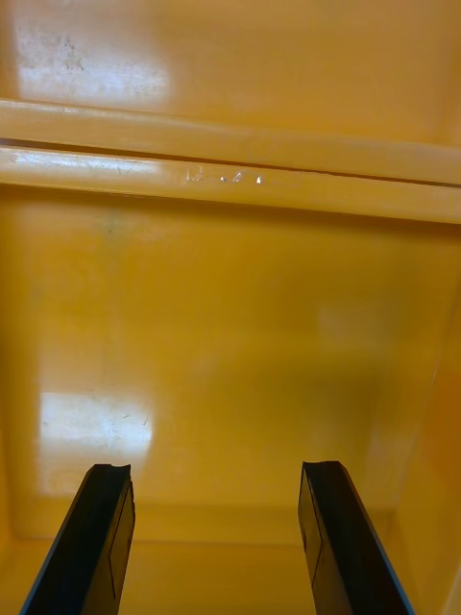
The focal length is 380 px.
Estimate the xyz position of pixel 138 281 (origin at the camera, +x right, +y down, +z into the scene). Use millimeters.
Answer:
(-51, -11, 234)

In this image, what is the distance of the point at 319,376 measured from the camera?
25.8cm

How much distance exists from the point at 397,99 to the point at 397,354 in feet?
0.516

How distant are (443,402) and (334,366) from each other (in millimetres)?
77

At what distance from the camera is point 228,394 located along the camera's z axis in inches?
10.24

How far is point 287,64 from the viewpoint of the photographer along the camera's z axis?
0.660 feet

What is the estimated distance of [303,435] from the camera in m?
0.272

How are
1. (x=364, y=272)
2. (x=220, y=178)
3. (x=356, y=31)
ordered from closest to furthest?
(x=220, y=178) < (x=356, y=31) < (x=364, y=272)

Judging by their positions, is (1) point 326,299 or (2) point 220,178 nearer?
(2) point 220,178

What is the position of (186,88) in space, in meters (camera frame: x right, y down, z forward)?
(-0.019, -0.114, 0.203)

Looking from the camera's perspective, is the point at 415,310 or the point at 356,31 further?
the point at 415,310

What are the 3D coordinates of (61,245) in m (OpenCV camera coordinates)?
(-0.096, -0.032, 0.226)

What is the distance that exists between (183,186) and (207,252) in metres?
0.075

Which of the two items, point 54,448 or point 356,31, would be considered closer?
point 356,31

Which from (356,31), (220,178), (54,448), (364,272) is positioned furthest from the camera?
(54,448)

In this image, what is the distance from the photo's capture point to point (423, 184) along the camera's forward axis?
15.9cm

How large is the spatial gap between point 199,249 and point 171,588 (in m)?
0.249

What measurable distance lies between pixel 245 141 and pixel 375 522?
0.306 metres

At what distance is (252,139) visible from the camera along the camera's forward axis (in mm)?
152

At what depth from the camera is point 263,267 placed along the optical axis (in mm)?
234

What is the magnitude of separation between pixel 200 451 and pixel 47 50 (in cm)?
26.5

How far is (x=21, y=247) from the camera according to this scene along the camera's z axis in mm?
226

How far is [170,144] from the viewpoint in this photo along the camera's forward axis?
5.98 inches
